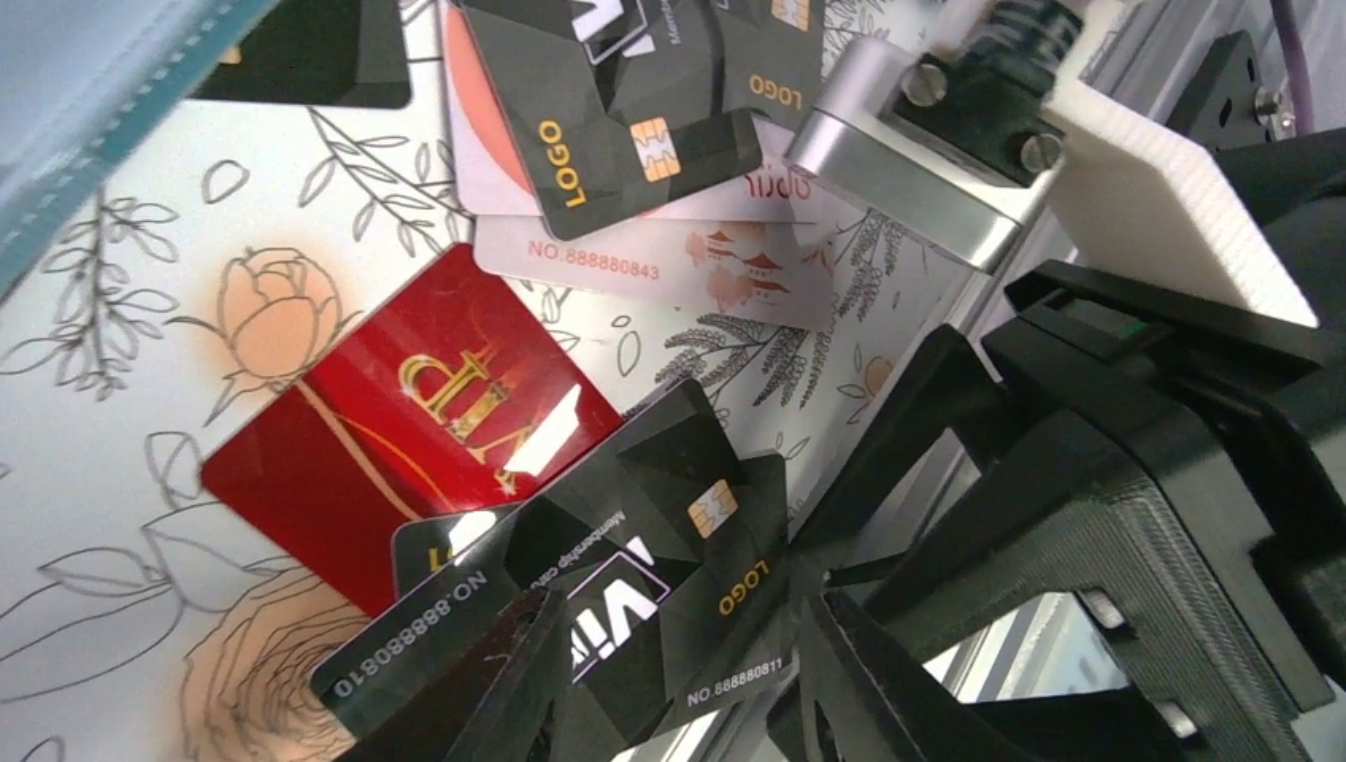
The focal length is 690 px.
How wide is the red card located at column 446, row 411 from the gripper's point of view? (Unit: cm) 3.3 centimetres
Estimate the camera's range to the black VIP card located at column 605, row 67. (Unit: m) 0.126 metres
